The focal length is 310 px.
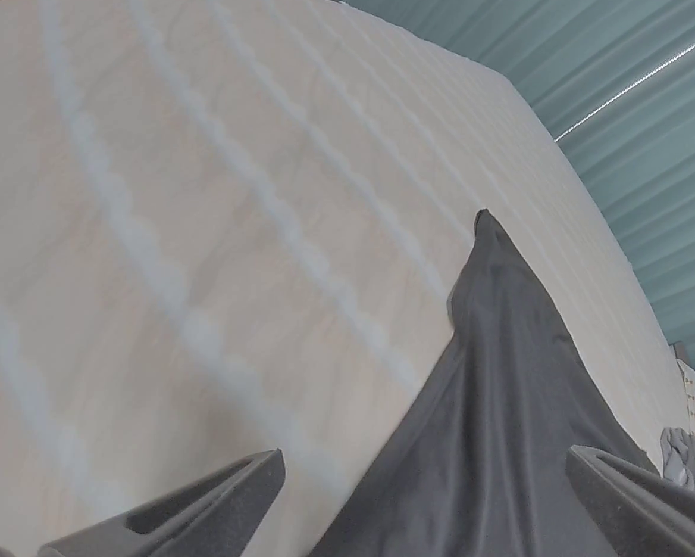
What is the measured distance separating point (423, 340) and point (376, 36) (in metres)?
0.478

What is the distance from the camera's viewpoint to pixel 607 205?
111.4cm

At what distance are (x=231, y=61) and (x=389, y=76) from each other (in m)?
0.215

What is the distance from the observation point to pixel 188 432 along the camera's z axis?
0.118 meters

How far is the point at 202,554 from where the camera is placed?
53mm

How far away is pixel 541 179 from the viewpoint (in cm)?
53.6

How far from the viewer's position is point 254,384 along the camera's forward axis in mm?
140

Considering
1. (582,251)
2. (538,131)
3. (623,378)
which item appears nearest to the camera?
(623,378)

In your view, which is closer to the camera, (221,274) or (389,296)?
(221,274)

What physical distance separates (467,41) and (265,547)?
1.850m

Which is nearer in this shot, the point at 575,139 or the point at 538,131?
the point at 538,131

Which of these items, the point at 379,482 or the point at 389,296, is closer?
the point at 379,482

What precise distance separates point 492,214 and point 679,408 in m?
1.090

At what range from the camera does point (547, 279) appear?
33.9 cm

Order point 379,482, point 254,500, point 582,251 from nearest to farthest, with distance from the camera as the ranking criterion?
point 254,500 < point 379,482 < point 582,251

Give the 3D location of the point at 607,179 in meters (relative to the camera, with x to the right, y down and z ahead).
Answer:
(1.170, -0.503, 1.071)

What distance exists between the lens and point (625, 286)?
641 mm

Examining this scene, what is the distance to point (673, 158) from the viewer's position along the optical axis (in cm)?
81.5

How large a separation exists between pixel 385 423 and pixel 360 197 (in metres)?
0.156

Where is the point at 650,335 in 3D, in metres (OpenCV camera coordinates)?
(0.909, 0.162, 0.635)

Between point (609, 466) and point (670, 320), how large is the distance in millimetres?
1902

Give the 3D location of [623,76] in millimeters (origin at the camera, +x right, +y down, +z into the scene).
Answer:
(1102, -924, 844)

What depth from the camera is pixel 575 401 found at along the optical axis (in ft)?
0.810
